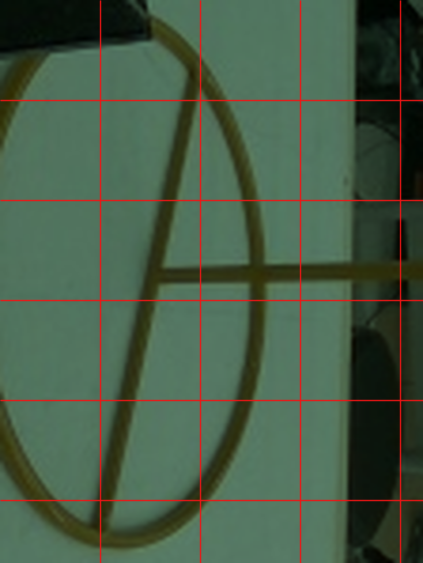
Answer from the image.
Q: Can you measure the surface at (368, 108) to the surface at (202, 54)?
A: 163.6 centimeters.
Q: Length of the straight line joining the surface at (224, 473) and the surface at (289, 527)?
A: 8.2 centimeters.
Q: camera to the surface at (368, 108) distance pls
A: 185.7 centimeters.
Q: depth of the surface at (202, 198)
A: 28.5 centimeters.
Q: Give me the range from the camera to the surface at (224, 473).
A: 28.5 centimeters.
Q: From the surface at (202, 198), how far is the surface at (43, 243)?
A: 8.7 centimeters.
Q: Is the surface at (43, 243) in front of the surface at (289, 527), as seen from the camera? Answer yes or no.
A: Yes.
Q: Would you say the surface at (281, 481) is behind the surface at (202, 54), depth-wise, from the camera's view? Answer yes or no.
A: Yes.
